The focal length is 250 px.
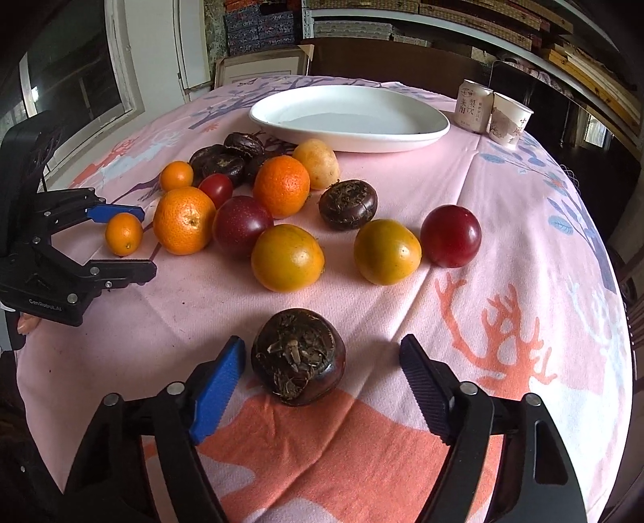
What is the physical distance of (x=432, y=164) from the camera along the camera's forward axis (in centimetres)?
22.9

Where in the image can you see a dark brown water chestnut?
(298, 355)

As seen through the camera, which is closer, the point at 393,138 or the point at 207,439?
the point at 207,439

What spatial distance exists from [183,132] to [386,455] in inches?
19.03

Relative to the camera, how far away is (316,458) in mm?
87

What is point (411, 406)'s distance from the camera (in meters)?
0.100

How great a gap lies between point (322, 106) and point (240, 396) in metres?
0.395

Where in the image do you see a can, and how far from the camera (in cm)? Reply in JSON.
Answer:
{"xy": [474, 107], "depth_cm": 27.9}

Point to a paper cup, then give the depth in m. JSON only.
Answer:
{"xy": [509, 119], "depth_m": 0.246}

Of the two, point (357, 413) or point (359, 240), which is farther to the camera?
point (359, 240)

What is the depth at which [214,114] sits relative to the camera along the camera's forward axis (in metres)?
0.364

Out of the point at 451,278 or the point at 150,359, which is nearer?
the point at 150,359

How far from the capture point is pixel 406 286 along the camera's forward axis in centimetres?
14.1

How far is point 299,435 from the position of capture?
9.3 centimetres

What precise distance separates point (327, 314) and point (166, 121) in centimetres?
53.6

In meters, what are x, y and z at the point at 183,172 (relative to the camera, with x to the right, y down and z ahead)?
(-0.132, -0.096, 0.192)

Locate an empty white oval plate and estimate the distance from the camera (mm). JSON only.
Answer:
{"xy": [350, 120], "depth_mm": 288}

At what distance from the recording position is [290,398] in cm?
9.1

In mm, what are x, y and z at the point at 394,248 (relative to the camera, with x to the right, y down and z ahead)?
(35, -13, 121)

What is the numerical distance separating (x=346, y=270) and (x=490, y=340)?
0.097m

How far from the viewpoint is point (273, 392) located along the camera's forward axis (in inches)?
3.64
